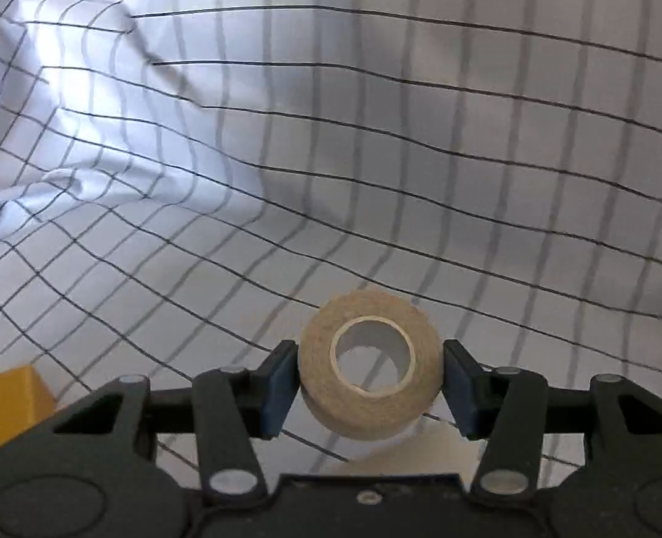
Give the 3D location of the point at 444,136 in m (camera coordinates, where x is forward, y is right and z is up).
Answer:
(0.267, 0.068, 0.080)

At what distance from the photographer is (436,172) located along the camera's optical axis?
0.924 ft

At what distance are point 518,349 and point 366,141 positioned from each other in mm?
162

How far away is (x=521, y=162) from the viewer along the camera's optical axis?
0.828 feet

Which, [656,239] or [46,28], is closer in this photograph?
[656,239]

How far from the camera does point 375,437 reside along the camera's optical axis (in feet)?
0.412

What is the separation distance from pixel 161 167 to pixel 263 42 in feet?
0.469

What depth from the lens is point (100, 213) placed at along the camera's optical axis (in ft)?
1.111

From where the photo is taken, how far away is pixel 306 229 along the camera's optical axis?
0.336m

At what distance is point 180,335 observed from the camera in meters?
0.261

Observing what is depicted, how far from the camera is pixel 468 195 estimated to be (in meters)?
0.279

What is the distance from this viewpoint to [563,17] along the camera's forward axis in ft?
0.661

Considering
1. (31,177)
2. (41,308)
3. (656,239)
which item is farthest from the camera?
(31,177)

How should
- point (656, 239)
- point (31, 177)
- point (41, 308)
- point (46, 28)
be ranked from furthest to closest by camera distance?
point (31, 177) > point (46, 28) > point (41, 308) > point (656, 239)

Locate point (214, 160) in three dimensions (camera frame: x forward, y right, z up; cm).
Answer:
(33.8, -8.9, 8.1)

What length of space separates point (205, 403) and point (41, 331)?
0.791 ft

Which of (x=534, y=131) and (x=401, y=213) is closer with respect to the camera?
(x=534, y=131)

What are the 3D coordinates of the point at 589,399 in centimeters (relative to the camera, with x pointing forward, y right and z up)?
(7.7, 4.9, -2.6)

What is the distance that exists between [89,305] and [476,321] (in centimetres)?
24.4

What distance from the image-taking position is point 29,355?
24.0cm

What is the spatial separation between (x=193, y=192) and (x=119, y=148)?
8.1 centimetres

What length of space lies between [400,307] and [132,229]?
261 millimetres
